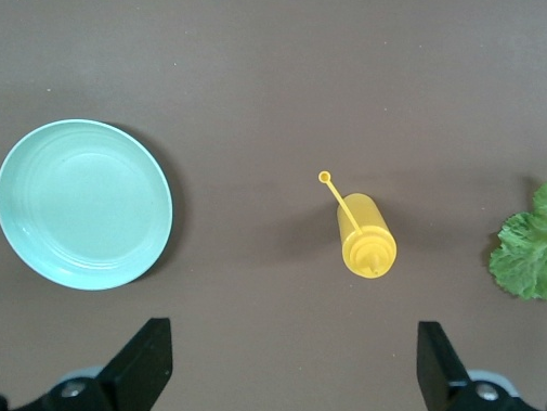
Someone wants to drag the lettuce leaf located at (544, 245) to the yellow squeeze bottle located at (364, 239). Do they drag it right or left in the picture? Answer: Left
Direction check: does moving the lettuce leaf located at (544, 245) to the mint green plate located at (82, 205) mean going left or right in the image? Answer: Left
